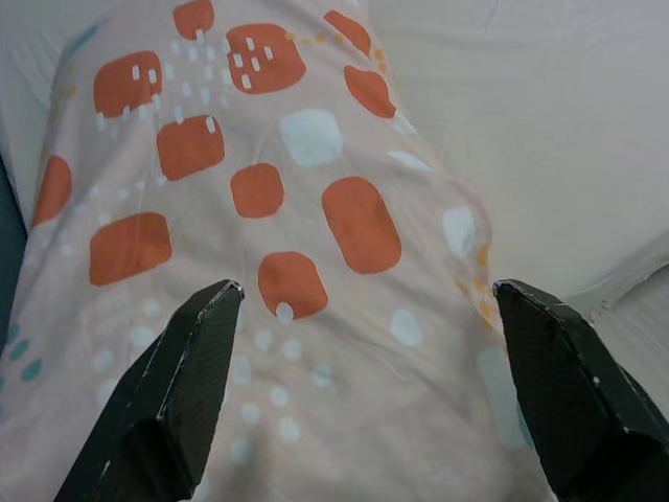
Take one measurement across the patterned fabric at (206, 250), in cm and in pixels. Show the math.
Real span ≈ 34.4 cm
Edge pixels: (27, 250), (487, 250)
Span in the image = 487 - 27 = 460 px
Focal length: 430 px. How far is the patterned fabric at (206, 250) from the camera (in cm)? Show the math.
Depth = focal length × real span / span in the image = 430 × 34.4 / 460 = 32.2 cm
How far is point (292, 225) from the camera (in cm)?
29.0
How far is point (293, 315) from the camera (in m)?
0.264
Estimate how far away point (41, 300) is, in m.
0.280
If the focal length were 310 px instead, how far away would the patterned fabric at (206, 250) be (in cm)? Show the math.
Depth = focal length × real span / span in the image = 310 × 34.4 / 460 = 23.2 cm
